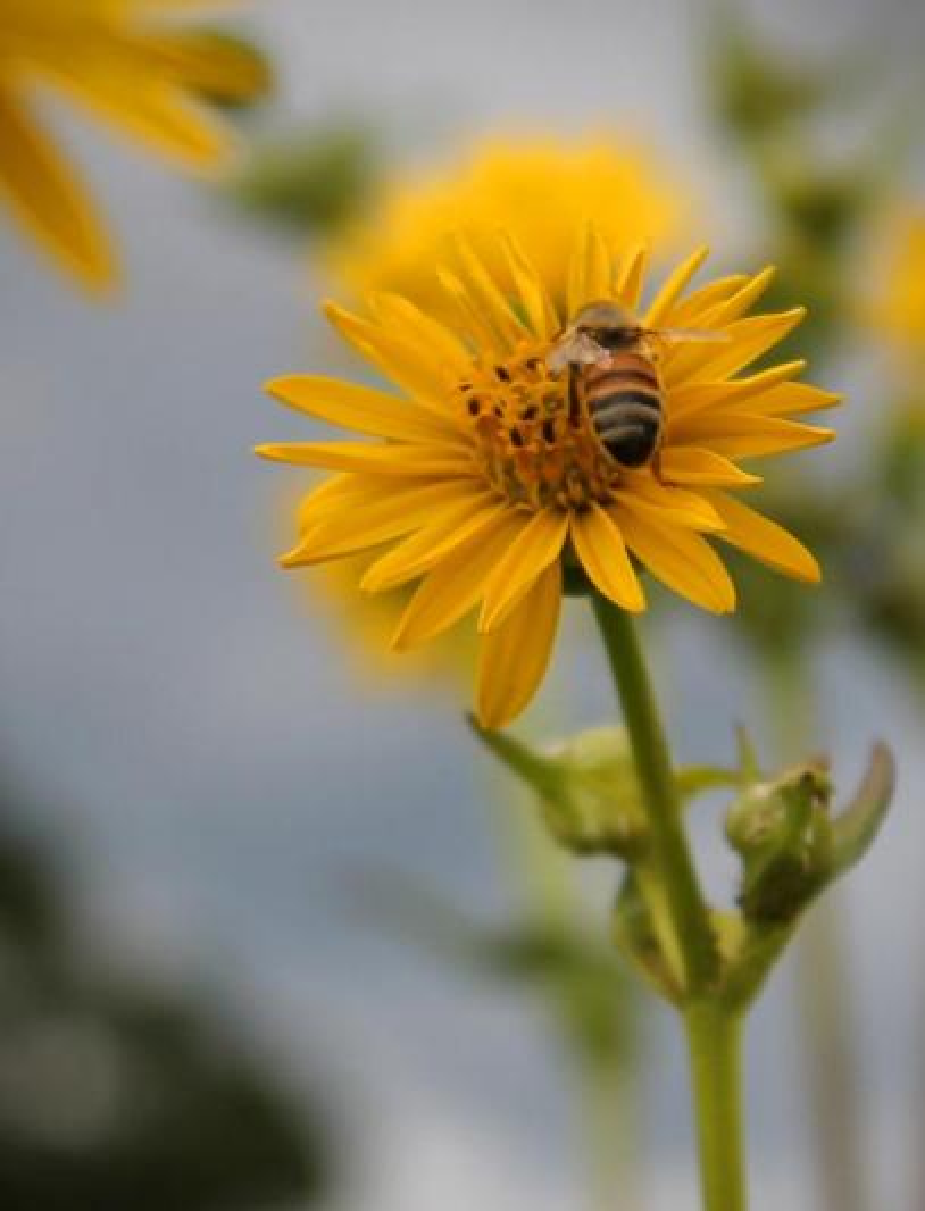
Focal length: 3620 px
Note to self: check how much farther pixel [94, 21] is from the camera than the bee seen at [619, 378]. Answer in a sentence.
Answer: The gap is 7.7cm.
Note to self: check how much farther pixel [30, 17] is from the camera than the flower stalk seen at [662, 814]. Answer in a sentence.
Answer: The gap is 9.9cm.
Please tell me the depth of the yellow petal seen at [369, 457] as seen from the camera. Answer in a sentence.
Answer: It's 28.9cm away.
